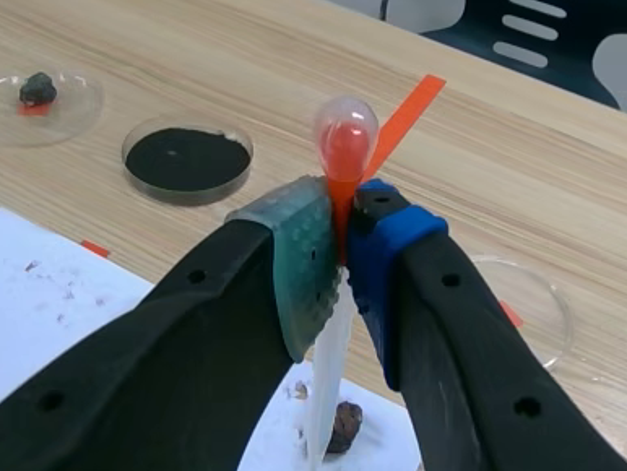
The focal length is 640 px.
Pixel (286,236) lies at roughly 11cm from the camera.
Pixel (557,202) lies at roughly 48cm from the camera.
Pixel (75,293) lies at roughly 39cm from the camera.
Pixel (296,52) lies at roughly 58cm from the camera.
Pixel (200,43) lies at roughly 58cm from the camera.
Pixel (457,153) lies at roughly 51cm from the camera.
